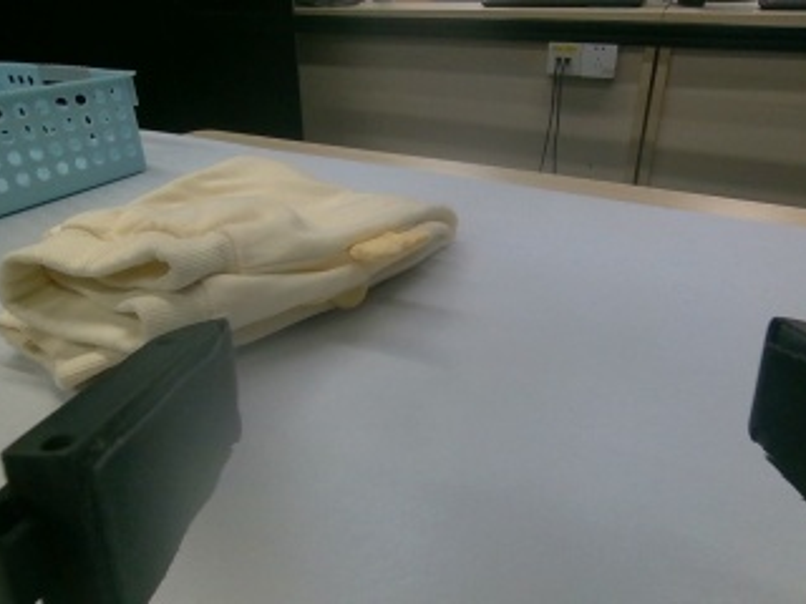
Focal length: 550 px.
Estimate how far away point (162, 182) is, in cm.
46.3
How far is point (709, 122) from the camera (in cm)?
134.3
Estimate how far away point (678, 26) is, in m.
1.25
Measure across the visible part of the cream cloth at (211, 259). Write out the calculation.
Physical span ≈ 19.7 cm
Opposite edges: (1, 331), (397, 196)
Span in pixels = √((397 − 1)² + (331 − 196)²) = 418 px
